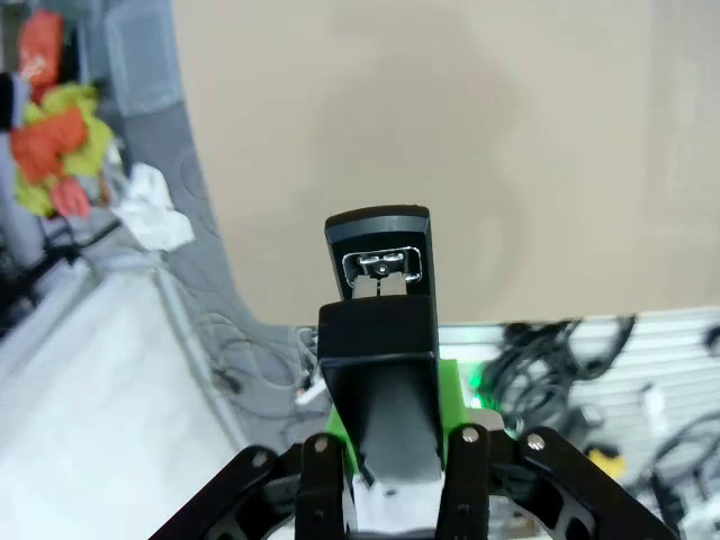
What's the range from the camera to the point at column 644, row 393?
About 0.525 metres.
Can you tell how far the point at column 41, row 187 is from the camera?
About 1.103 metres.
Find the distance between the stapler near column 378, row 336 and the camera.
About 0.094 metres.
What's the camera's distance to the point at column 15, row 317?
About 1.299 metres.
